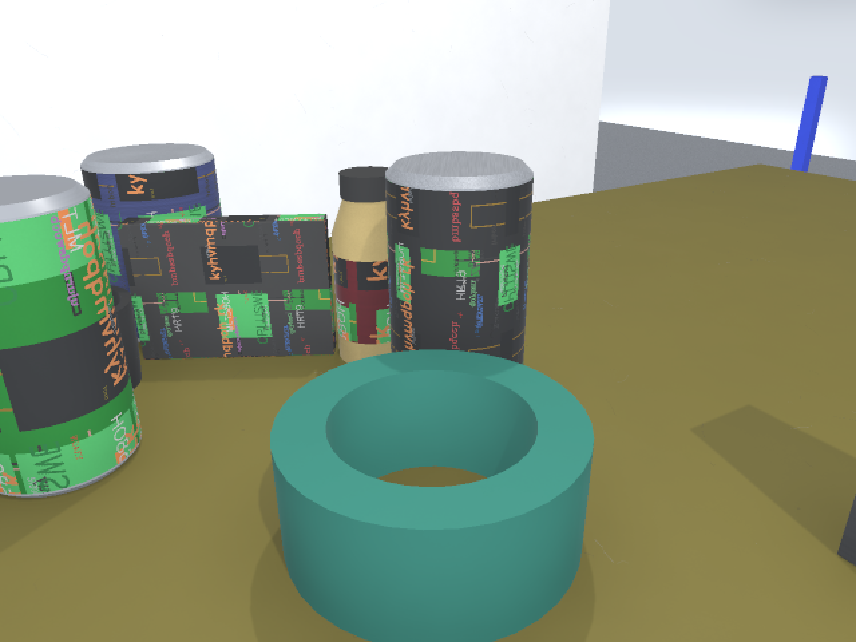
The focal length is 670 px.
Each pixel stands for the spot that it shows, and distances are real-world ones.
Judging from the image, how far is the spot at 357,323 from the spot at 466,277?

10.4 centimetres.

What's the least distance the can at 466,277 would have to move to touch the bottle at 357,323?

2.0 centimetres.

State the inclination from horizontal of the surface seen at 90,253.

90 degrees.

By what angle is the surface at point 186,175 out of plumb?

0 degrees.

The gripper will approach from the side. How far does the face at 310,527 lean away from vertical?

0 degrees.

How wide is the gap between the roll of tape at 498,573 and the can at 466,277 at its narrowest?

0.5 centimetres.

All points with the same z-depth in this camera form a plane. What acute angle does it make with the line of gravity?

24 degrees.

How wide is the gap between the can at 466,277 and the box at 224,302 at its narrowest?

5.5 centimetres.

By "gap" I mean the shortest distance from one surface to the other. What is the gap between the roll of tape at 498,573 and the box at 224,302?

10.0 centimetres.

